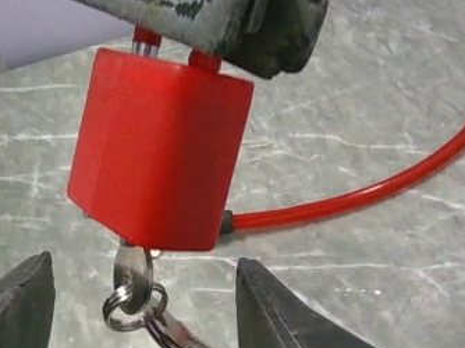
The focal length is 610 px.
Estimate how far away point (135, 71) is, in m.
0.10
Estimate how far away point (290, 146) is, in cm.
56.0
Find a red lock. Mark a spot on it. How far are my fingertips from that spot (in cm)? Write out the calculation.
Where the fingertips would meet: pixel (142, 272), depth ≈ 14.9 cm
Red lock: pixel (164, 119), depth ≈ 9.6 cm
Forward = object depth − fingertip depth = 9.6 − 14.9 = -5.3 cm
Right of the fingertips ≈ 0.6 cm
Down from the fingertips ≈ -3.1 cm
Distance = √(forward² + right² + down²) = √((-5.3)² + 0.6² + (-3.1)²) = 6.2 cm
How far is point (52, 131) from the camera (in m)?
0.65
